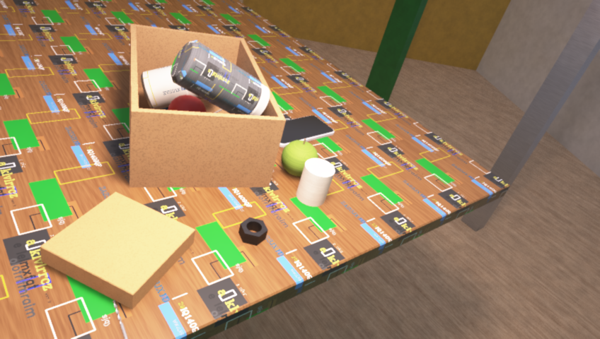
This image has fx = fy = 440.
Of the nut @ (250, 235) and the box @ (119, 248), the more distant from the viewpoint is the nut.
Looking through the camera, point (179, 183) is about 617 mm away.
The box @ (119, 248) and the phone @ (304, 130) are 436 mm apart.
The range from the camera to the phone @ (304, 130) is 826 mm.
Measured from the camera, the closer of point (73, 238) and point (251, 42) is point (73, 238).
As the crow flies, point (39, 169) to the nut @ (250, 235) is 300 mm.
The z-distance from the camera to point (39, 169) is 584 mm.
